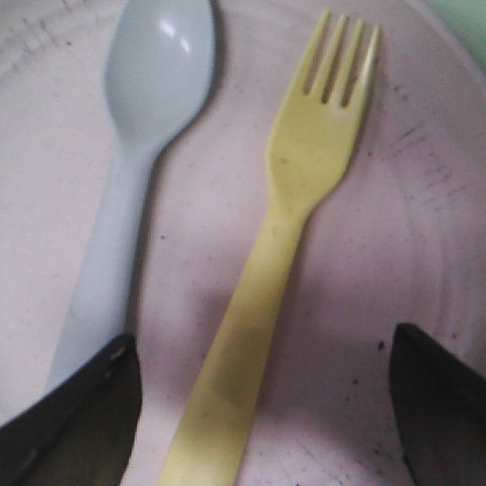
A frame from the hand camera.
(1) Does nudging the fork located at column 317, row 127 on its left side, as the camera sees it, move it farther or closer, relative to the light blue spoon located at column 161, row 55?
1: closer 2: farther
Solution: 2
(2) Which sits closer to the frame's right border: the light blue spoon located at column 161, row 55 or the fork located at column 317, row 127?
1: the light blue spoon 2: the fork
Solution: 2
